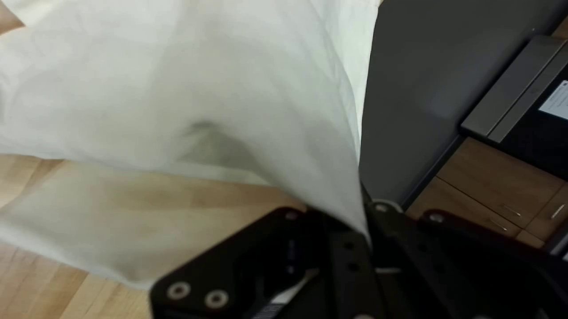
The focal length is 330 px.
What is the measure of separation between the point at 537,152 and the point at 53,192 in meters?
2.196

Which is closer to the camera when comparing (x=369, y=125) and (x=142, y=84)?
(x=142, y=84)

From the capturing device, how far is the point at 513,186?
1.832 m

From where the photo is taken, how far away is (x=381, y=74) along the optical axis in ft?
5.114

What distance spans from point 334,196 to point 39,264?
272 millimetres

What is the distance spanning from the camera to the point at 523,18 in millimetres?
1931

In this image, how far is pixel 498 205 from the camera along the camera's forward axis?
6.035 feet

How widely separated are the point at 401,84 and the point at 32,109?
169.0 centimetres

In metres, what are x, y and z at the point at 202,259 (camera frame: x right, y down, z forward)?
(-0.024, 0.029, 0.095)

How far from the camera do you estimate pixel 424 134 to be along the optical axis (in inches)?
77.51

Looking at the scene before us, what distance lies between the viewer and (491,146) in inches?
78.49

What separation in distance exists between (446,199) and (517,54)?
1.027m

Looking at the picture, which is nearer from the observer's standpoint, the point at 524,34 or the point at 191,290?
the point at 191,290

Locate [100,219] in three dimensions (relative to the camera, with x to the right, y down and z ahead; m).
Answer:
(-0.131, 0.043, 0.233)

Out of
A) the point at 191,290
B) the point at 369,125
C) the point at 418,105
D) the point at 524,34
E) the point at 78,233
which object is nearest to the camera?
the point at 191,290

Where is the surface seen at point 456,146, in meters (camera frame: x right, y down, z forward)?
(1.135, -0.086, 2.140)

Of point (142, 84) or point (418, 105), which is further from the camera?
point (418, 105)

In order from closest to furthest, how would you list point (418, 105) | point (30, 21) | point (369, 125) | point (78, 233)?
1. point (30, 21)
2. point (78, 233)
3. point (369, 125)
4. point (418, 105)

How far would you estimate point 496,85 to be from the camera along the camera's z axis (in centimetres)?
206.4

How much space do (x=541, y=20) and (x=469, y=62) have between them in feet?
2.098

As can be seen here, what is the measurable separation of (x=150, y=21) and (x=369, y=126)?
5.165ft

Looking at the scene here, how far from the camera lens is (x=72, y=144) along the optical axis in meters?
0.206

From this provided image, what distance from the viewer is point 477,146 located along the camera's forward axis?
2044 millimetres
